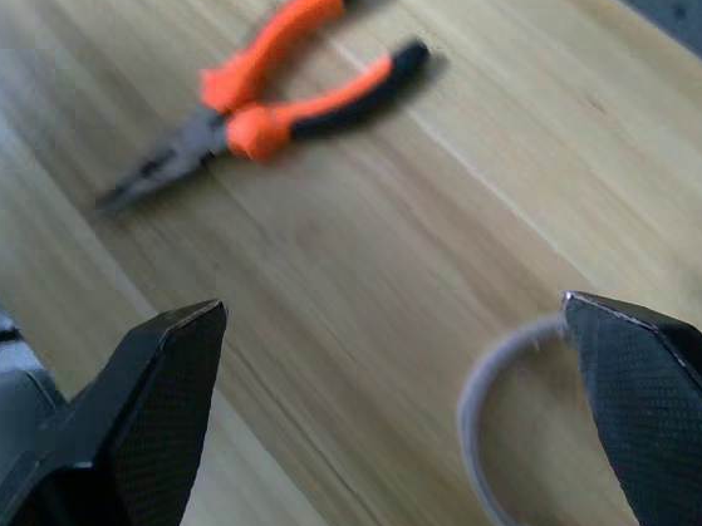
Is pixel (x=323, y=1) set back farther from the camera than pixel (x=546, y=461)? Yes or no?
yes
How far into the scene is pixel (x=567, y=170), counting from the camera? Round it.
8 inches
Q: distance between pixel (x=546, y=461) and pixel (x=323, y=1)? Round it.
8 inches
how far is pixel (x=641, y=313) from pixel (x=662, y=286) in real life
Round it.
5 inches
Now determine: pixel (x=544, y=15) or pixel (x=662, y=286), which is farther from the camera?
pixel (x=544, y=15)
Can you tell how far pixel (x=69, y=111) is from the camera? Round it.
9 inches
